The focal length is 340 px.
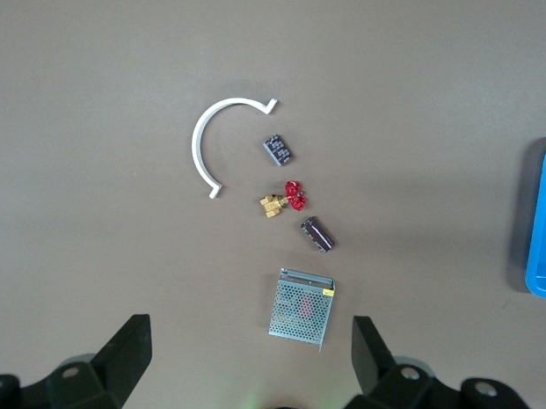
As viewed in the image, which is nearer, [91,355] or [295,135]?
[295,135]

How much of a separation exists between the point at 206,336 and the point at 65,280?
30.8 centimetres

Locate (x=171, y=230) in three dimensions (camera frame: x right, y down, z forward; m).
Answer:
(-0.190, 0.049, 0.640)

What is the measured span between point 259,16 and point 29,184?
0.532 metres

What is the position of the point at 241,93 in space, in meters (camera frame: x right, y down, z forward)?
(-0.053, -0.187, 0.576)

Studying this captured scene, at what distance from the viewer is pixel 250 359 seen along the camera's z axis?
26.58 inches

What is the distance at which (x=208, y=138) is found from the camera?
59.8 centimetres

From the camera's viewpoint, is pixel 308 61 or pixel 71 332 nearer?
pixel 308 61

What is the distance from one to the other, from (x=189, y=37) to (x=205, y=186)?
0.251m

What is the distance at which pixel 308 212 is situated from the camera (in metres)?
0.605

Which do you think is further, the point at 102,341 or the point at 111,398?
the point at 102,341

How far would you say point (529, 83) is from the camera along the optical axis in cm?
52.6

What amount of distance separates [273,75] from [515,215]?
0.467 metres

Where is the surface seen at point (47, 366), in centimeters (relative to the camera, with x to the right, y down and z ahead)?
(-49.1, 35.1, 73.2)

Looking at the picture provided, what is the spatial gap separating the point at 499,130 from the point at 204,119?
1.578 ft

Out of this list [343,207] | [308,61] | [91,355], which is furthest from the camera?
[91,355]

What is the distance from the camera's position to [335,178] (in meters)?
0.587

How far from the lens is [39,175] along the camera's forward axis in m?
0.646

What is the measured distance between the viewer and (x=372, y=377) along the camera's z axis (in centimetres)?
11.9

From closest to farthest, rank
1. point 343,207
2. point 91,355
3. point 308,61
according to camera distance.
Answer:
1. point 308,61
2. point 343,207
3. point 91,355

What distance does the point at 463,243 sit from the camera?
0.585m

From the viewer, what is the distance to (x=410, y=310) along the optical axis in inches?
24.37

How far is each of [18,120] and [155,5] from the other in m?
0.335
